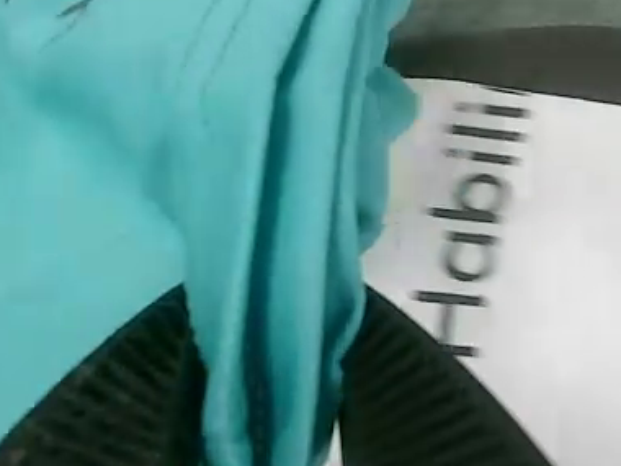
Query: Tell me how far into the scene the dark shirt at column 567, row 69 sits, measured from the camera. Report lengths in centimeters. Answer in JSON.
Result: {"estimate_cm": 23.4}
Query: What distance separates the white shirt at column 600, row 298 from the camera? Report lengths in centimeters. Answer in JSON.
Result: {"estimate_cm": 24.0}
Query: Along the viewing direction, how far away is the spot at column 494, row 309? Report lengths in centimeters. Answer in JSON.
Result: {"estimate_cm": 23.3}
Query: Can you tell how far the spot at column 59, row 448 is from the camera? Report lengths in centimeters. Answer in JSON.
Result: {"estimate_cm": 9.1}
